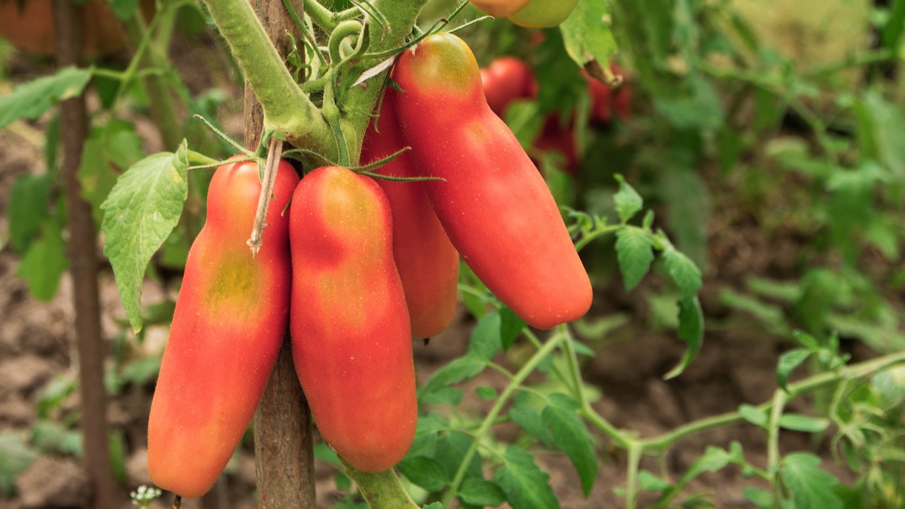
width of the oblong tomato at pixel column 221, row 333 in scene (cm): 4
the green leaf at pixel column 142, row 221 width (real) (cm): 3
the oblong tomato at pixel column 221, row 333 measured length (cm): 11
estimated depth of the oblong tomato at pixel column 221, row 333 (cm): 43
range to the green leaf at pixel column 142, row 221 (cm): 45
